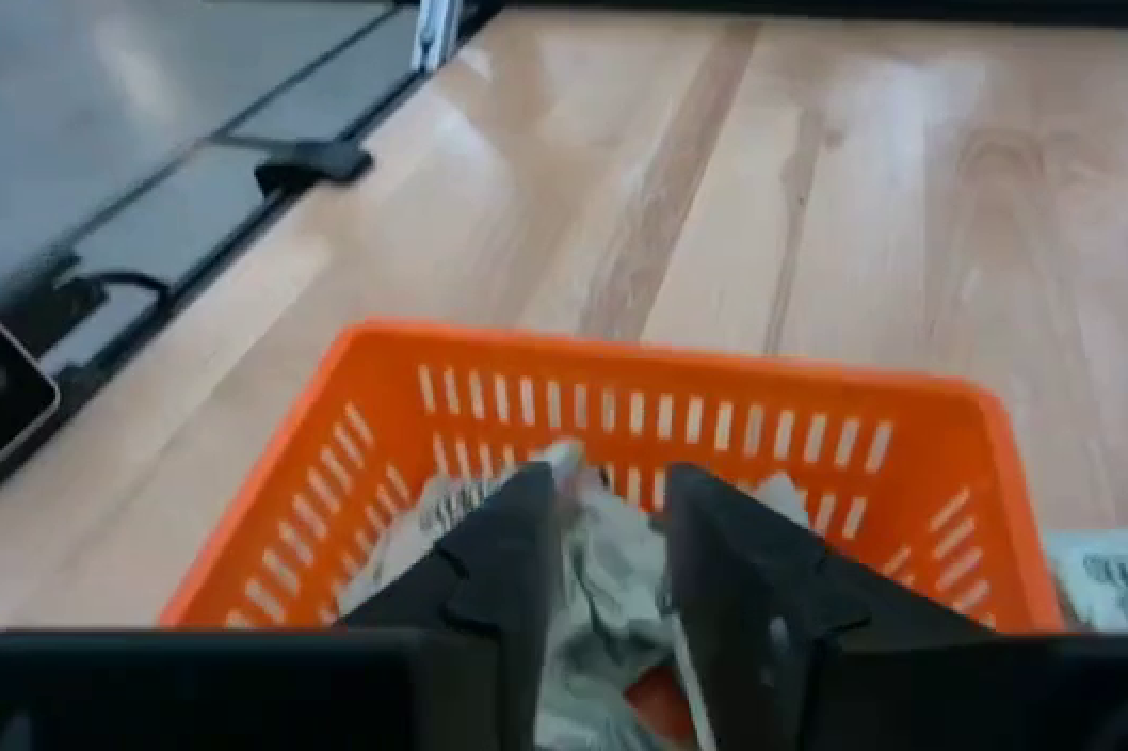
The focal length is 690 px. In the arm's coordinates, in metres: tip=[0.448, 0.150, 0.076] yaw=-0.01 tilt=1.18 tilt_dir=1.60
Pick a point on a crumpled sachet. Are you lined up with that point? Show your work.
Crumpled sachet: pixel (598, 570)
Where the gripper would land if it went straight down: (617, 675)
Gap right in the image ~ -0.003 m
Gap up in the image ~ 0.024 m
Image right, in the arm's axes = (cos(yaw), sin(yaw)) = (cos(-0.01), sin(-0.01)) = (1.000, -0.010)
Image up, in the arm's axes = (-sin(yaw), cos(yaw)) = (0.010, 1.000)
Move = gap right * image right + gap up * image up = -0.003 * (1.000, -0.010) + 0.024 * (0.010, 1.000) = (-0.003, 0.024) m
Target = tip + move = (0.448, 0.150) + (-0.003, 0.024) = (0.445, 0.174) m
Distance to move = sqrt((-0.003)**2 + 0.024**2) = 0.024 m
Lined up (within 0.02 m)? 0.024 >= 0.02, so no
